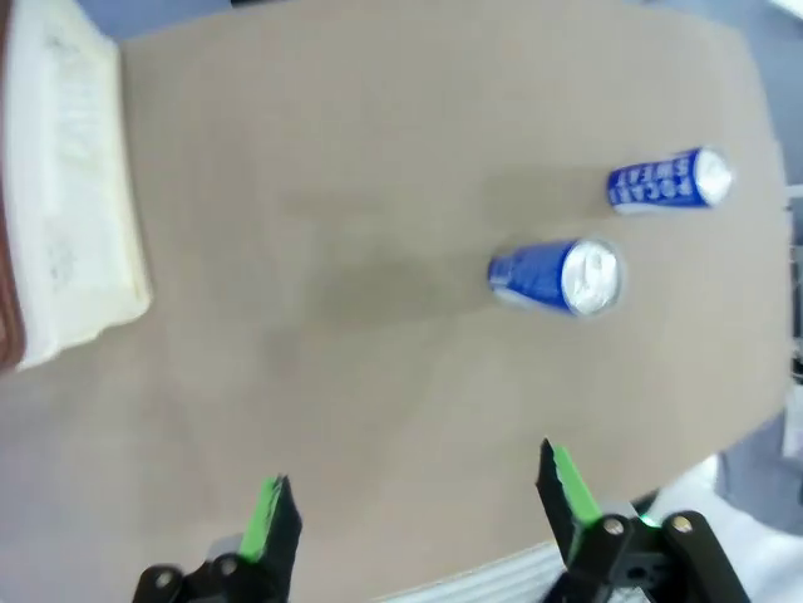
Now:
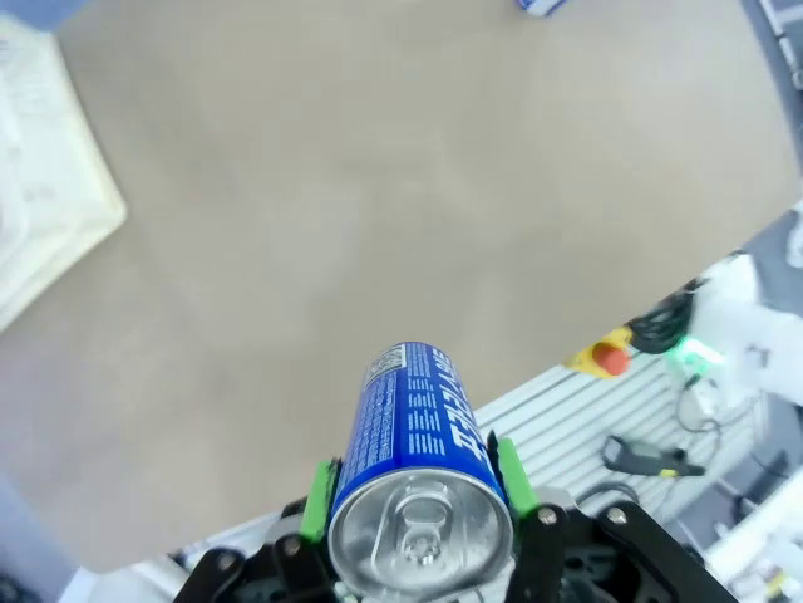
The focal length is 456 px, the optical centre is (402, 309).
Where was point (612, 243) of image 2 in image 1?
[624, 438]
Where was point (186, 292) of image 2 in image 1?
[201, 405]
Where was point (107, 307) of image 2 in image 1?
[106, 390]
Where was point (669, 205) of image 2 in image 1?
[681, 407]
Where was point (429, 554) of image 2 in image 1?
out of view
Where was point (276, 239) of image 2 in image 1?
[314, 379]
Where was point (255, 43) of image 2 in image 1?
[345, 155]
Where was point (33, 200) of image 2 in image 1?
[64, 299]
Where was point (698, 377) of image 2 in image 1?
hidden
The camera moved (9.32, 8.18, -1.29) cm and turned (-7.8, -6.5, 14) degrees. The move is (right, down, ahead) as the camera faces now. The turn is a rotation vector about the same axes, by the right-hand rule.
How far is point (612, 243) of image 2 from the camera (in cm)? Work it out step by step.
Match in image 1: (624, 438)
Lens distortion: too large to triangulate
Depth by eye ~ 44.0 cm
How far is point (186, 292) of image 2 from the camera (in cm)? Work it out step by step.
Match in image 1: (201, 405)
Lens distortion: too large to triangulate
Depth by eye ~ 39.9 cm
